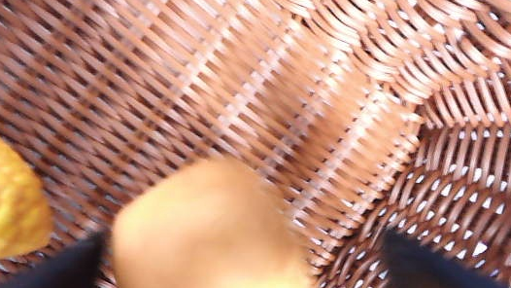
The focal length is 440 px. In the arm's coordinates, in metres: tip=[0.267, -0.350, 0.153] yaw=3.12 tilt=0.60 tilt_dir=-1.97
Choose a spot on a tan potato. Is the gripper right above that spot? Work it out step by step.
Tan potato: pixel (219, 279)
Going straight down, the gripper lands at: (244, 241)
Offset right in the image ≈ -0.013 m
Offset up in the image ≈ -0.008 m
Image right, in the arm's axes = (cos(yaw), sin(yaw)) = (cos(3.12), sin(3.12)) = (-1.000, 0.022)
Image up, in the arm's axes = (-sin(yaw), cos(yaw)) = (-0.022, -1.000)
Move = offset right * image right + offset up * image up = -0.013 * (-1.000, 0.022) + (-0.008) * (-0.022, -1.000) = (0.013, 0.008) m
Target = tip + move = (0.267, -0.350) + (0.013, 0.008) = (0.280, -0.342) m
Distance to move = sqrt(0.013^2 + 0.008^2) = 0.015 m
Lined up (within 0.02 m)? 0.015 < 0.02, so yes
